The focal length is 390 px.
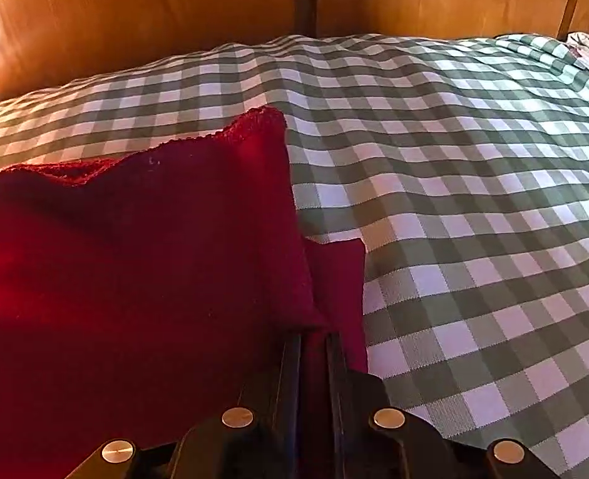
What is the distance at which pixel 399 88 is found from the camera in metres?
0.271

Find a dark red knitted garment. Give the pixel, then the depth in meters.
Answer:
(51, 283), 0.121 meters

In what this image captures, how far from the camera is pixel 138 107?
241 mm

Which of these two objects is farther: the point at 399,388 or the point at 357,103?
the point at 357,103

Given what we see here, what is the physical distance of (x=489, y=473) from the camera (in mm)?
56

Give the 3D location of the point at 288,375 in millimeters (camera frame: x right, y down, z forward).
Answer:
(-2, 33, 90)

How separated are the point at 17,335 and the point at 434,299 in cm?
15.9

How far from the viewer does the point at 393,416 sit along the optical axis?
0.073 metres

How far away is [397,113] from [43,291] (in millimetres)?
231

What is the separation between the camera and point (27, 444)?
90 mm

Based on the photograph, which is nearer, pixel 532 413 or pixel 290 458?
pixel 290 458

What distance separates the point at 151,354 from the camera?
113 mm

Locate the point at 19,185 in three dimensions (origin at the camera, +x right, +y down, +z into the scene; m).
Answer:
(-0.120, -0.024, 0.136)

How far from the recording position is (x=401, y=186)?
0.639 ft

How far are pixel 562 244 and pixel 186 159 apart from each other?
194mm

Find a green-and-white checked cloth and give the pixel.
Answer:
(532, 219)

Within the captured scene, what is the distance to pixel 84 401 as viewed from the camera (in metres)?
0.101

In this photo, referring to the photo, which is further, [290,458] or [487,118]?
[487,118]

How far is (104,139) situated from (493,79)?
0.317 meters
